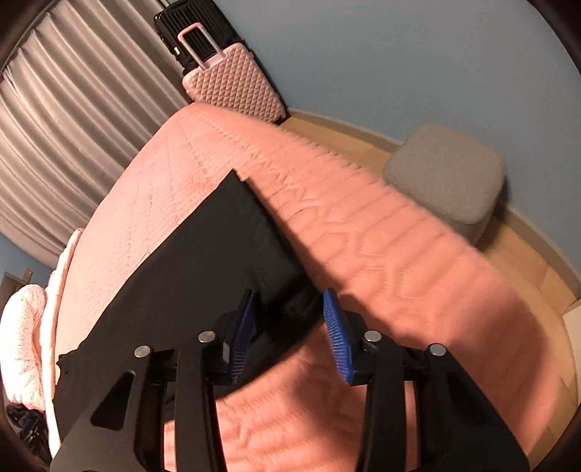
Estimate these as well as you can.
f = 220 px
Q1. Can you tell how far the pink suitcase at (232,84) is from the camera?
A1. About 111.5 cm.

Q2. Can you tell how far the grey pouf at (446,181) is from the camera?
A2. About 46.2 cm.

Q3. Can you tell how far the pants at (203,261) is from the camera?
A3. About 18.0 cm.

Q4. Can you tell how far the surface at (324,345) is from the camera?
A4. About 11.1 cm.

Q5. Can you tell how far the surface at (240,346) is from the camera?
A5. About 8.1 cm.

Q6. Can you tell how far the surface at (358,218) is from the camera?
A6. About 14.2 cm.

